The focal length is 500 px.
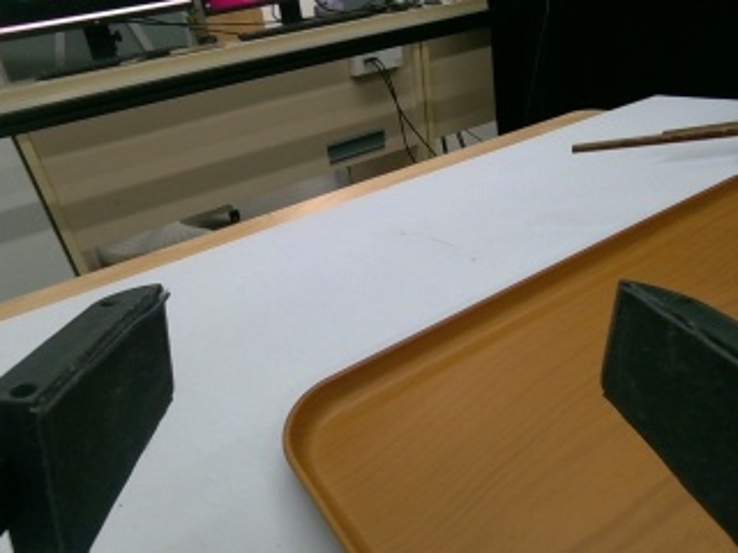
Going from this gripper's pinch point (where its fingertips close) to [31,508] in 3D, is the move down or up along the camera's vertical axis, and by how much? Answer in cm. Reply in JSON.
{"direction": "down", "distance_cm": 2.4}

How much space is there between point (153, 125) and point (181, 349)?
1146 millimetres

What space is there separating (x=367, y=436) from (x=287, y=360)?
2.86 inches

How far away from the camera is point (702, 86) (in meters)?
1.044

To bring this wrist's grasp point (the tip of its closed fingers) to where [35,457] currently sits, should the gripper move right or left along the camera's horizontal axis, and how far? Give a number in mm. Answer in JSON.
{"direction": "left", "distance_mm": 44}

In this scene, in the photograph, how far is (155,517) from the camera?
0.596 feet

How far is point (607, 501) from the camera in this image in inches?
6.55

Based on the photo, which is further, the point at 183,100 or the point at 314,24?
the point at 314,24

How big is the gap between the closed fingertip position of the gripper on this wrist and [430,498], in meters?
0.096

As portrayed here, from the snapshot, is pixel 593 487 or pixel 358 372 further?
pixel 358 372

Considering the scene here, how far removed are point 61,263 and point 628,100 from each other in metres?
1.435

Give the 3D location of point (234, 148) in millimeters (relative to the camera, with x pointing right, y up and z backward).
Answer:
(-381, 361, -1381)

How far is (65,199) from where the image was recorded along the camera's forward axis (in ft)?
3.950

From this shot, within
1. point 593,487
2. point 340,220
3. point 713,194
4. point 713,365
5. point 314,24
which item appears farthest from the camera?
point 314,24

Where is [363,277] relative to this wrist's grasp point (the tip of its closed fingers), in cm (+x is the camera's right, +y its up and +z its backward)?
(-0.7, 0.6, -21.4)

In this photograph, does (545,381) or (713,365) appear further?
(545,381)

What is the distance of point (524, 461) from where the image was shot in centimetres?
18.4

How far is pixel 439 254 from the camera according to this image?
0.341 m

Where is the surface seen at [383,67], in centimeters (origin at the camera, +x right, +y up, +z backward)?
(4.3, 62.5, -149.7)

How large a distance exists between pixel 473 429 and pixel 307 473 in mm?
67

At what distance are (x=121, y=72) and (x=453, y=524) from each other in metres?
1.317

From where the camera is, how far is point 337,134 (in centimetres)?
153.2

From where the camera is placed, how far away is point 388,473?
18.6cm

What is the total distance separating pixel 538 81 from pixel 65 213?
50.99 inches

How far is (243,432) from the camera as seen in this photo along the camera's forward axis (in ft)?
0.709

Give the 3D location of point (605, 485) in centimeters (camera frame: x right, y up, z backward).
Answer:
(7.8, -7.0, -17.1)

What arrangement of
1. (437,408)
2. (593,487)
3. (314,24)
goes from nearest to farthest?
1. (593,487)
2. (437,408)
3. (314,24)
